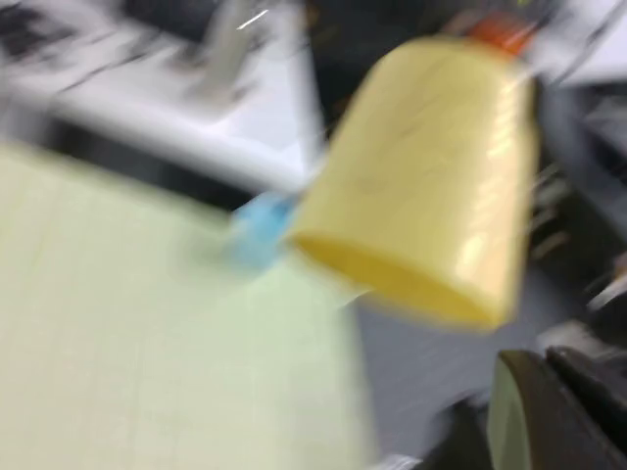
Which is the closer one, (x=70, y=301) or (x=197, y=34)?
(x=70, y=301)

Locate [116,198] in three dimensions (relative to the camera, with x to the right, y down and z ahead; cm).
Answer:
(-28.1, -6.0, 84.4)

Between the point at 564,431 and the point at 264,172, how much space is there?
1.054 metres

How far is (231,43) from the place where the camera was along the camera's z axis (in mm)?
1100

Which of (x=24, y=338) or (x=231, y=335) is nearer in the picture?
(x=24, y=338)

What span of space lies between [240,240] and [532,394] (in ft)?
2.653

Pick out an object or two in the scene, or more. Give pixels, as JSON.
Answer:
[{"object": "cup", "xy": [430, 177]}]

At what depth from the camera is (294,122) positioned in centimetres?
133.5

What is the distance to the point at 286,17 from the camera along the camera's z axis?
203.9 cm

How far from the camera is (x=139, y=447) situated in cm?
55.8

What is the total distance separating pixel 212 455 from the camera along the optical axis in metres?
0.582

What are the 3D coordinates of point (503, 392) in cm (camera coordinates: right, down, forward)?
(3.4, 2.8, 10.9)

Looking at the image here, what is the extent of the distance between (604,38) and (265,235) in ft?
4.533

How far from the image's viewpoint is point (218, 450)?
0.589m

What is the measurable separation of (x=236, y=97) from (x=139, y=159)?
0.760 feet

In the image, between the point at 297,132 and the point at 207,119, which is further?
the point at 297,132

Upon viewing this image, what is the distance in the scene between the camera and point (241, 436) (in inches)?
24.15

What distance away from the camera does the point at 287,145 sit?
4.026 feet
